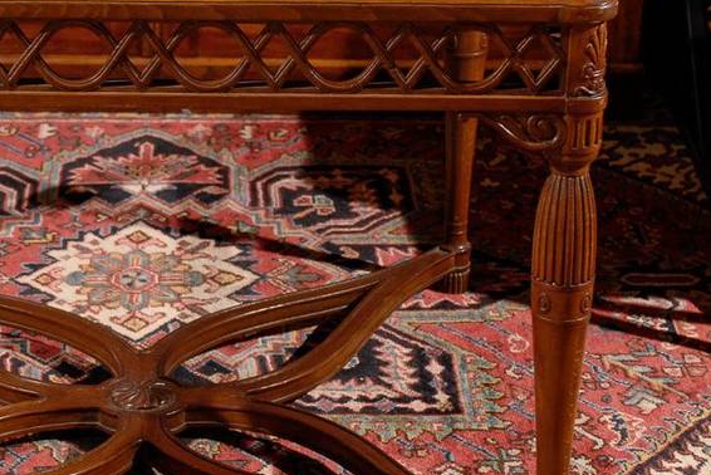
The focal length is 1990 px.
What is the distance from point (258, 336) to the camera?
3426 mm

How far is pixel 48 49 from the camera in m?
4.45

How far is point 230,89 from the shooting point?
2.53 m

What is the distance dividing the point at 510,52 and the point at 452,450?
923 mm

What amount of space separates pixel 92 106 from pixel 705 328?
153 cm

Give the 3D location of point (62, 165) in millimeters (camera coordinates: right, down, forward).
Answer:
(-613, -151, 4132)

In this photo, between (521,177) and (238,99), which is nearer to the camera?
(238,99)

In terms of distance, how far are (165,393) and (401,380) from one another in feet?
1.52

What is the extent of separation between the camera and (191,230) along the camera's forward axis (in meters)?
3.88

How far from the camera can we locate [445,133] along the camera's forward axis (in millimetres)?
3781

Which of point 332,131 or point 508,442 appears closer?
point 508,442

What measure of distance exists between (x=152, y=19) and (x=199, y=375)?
1059 mm

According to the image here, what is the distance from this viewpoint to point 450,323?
3623mm

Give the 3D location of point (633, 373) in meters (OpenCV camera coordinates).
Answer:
(0.48, 0.24, 3.50)

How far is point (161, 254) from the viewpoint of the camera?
12.4 feet

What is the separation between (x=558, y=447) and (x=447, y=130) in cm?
102

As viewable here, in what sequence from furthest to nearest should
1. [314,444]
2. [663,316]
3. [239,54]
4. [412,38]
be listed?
[239,54] > [663,316] > [314,444] > [412,38]

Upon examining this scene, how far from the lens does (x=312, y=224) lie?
3937 millimetres

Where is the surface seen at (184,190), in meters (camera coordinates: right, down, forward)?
(-0.35, -0.10, 4.04)

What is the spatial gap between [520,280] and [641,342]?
28 centimetres

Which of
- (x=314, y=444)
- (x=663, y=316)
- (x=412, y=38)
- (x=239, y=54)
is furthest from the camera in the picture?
(x=239, y=54)

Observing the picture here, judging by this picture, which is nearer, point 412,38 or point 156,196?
point 412,38

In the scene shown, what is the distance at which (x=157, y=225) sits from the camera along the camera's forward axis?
12.8 feet
